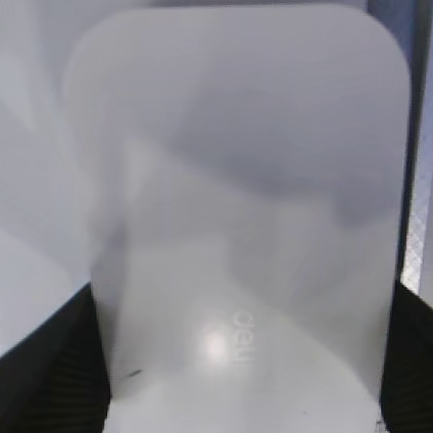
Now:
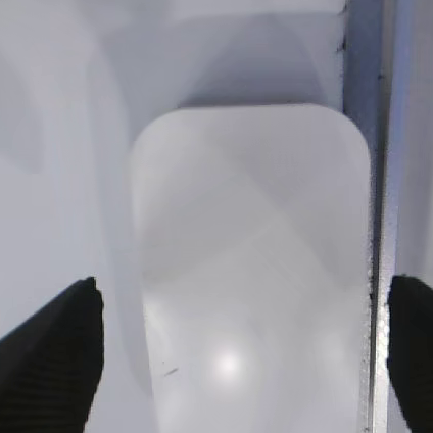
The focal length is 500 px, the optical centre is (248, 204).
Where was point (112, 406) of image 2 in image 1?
hidden
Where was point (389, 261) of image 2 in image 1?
[419, 227]
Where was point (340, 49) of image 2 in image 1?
out of view
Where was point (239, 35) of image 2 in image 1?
out of view
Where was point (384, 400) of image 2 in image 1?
hidden
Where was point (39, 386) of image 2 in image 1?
on the gripper
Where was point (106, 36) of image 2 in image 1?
out of view
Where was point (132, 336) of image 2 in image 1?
hidden
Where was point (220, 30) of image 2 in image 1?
out of view
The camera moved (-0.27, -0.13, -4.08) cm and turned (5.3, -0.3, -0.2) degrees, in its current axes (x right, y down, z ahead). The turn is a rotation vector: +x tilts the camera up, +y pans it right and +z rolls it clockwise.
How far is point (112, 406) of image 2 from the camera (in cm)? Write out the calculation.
Same point in image 1: hidden, so can't triangulate
Depth ≈ 18.8 cm
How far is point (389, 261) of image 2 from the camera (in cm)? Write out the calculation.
Same point in image 1: (419, 227)
Lens distortion: small
With the camera's turn undone = (419, 227) rotated by (-5.3, 0.3, 0.2) degrees = (423, 274)
Shift in x = 423 - 389 = 34 px
Pixels from centre = 423 - 248 = 175 px
Depth = (focal length · move right - pixels from centre · move ahead) / shift = (500 · (-0.27) - 175 · (-4.08)) / 34 = (-135 - (-714)) / 34 = 579 / 34 = 17.0 cm
